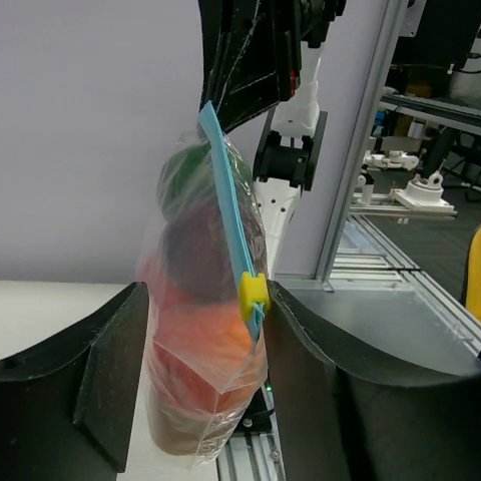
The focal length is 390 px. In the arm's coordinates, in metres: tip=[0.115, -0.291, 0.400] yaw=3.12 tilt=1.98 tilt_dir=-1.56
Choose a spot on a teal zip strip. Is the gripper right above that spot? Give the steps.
Teal zip strip: pixel (236, 248)
Where the gripper would land: (197, 381)
Error right in the picture ≈ 0.011 m
Error up in the picture ≈ 0.006 m
Picture right, in the arm's axes = (cos(yaw), sin(yaw)) = (cos(3.12), sin(3.12)) = (-1.000, 0.022)
Picture up, in the arm's axes = (-sin(yaw), cos(yaw)) = (-0.022, -1.000)
Move = error right × picture right + error up × picture up = 0.011 × (-1.000, 0.022) + 0.006 × (-0.022, -1.000) = (-0.011, -0.006) m
Target = tip + move = (0.115, -0.291) + (-0.011, -0.006) = (0.104, -0.297) m
Distance to move = √((-0.011)² + (-0.006)²) = 0.013 m
Lined up (within 0.02 m)? 0.013 < 0.02, so yes
